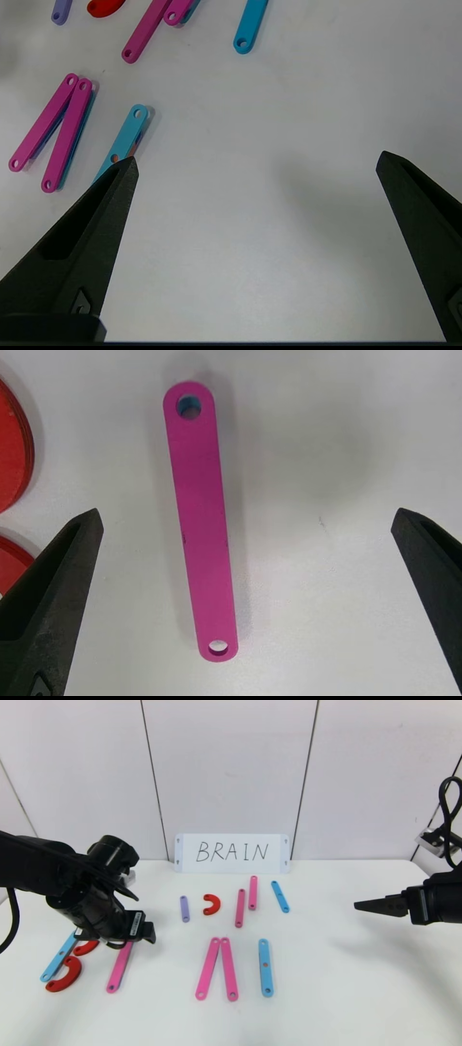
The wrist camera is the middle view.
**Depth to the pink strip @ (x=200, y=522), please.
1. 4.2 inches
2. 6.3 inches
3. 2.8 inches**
2.

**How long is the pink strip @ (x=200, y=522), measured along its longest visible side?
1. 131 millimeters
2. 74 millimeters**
1.

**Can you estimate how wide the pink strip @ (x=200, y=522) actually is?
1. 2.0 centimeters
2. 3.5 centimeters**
1.

